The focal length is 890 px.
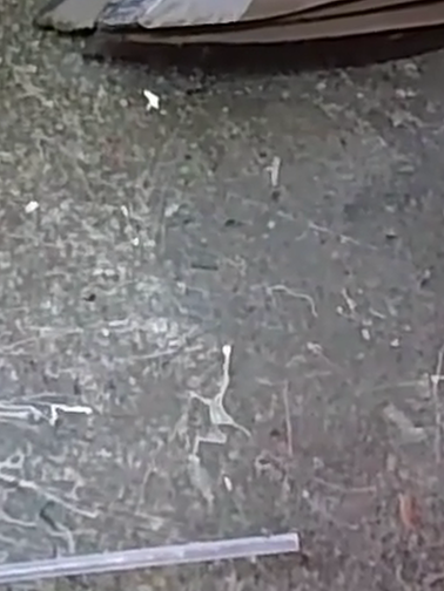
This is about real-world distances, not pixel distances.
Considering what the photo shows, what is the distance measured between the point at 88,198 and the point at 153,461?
0.081 meters

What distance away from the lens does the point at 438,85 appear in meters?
0.285

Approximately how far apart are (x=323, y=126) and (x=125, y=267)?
0.077 meters

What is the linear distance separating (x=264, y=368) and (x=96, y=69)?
0.114 meters

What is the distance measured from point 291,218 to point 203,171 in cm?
3.1

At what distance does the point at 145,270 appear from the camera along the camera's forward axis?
259 mm

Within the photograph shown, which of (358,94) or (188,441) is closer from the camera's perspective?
(188,441)

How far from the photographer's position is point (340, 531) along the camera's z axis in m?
0.233

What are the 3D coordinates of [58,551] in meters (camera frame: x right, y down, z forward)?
(-0.041, 0.063, 0.229)

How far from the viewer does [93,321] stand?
253 millimetres

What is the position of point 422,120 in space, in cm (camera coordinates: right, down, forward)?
(6.3, -5.6, 28.0)

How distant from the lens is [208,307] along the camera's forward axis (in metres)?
0.255

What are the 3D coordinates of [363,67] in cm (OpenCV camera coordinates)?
(4.6, -7.5, 28.8)

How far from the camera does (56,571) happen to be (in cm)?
22.5

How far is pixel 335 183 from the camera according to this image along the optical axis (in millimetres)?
271

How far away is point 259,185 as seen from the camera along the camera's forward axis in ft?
0.888

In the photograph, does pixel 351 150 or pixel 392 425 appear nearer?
pixel 392 425

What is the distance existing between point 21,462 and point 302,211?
10.7 cm

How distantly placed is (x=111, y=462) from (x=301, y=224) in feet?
0.287

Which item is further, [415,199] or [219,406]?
[415,199]

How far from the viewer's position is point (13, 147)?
27.5 cm
